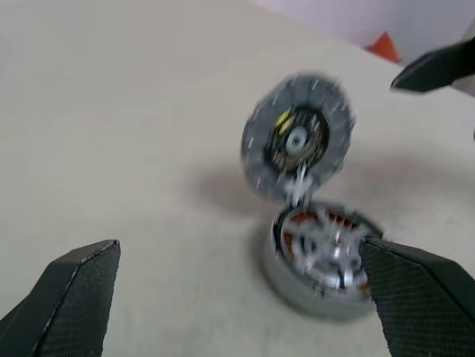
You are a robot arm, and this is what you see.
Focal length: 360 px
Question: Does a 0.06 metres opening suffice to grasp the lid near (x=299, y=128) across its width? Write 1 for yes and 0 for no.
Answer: 0

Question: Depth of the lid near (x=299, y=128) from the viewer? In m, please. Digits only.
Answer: 0.248

